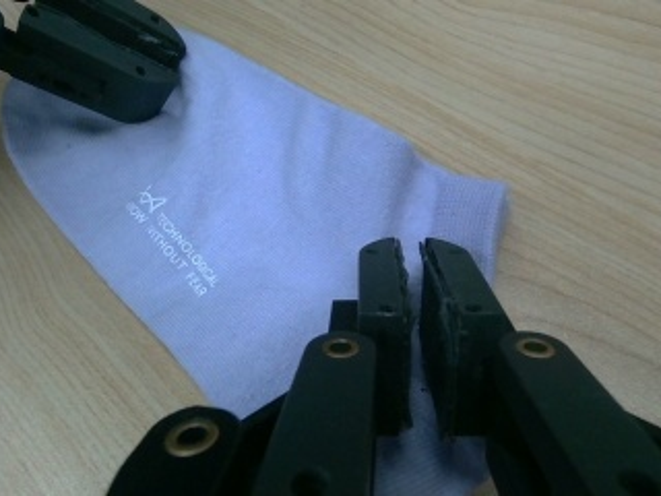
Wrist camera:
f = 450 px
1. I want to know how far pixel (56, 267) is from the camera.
It's 14.5 cm away.
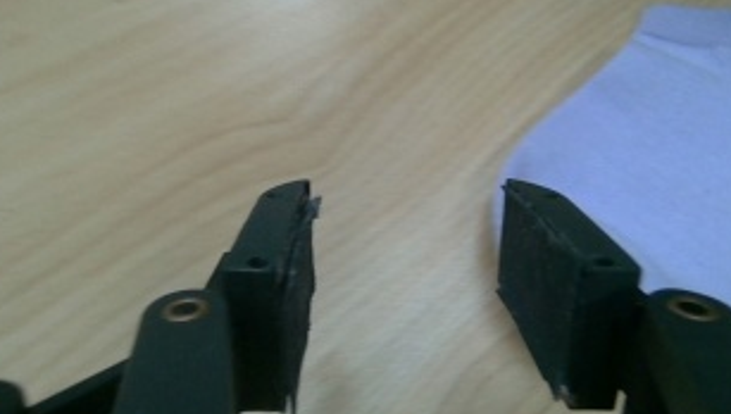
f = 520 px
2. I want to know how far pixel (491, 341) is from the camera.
It's 15.2 cm away.
